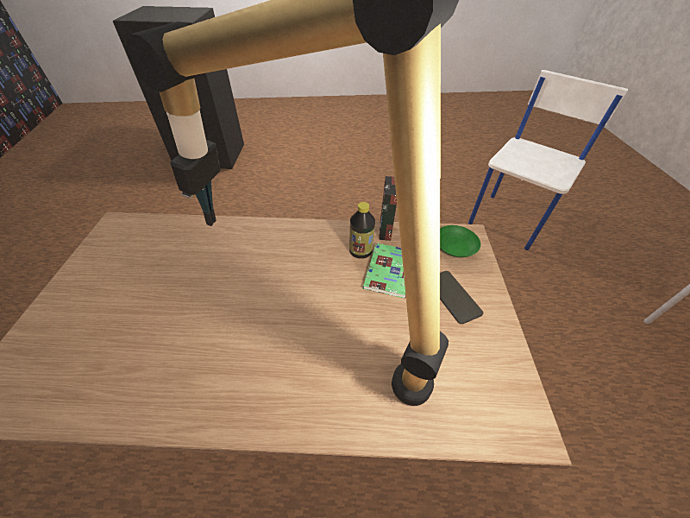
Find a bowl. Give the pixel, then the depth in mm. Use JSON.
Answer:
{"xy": [459, 241], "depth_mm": 1025}

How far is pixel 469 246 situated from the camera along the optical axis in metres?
1.01

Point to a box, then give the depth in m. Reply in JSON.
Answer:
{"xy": [388, 209], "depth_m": 0.938}

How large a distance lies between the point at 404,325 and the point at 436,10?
0.68 meters

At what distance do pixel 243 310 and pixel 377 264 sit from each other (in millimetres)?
384

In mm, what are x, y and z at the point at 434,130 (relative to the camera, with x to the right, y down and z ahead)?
(87, -125, 320)

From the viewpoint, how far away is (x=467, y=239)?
1.02 meters

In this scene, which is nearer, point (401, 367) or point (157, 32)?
point (157, 32)

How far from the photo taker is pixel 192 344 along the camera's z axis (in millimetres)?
781

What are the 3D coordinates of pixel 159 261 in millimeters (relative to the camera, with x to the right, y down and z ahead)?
(-540, 6, 959)

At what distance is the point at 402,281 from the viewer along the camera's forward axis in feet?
2.95

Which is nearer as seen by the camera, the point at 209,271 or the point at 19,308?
the point at 209,271

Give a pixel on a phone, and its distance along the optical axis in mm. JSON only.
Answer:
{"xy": [457, 300], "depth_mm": 869}

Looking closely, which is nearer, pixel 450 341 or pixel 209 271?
pixel 450 341

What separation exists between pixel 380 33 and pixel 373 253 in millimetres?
729

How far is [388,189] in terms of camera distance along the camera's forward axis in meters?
0.92

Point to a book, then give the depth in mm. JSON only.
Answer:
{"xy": [385, 271], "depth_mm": 924}

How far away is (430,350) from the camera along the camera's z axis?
0.56m

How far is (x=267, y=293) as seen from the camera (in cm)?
88.6

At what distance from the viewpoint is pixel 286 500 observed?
46.97 inches

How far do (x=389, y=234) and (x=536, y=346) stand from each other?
1133 millimetres
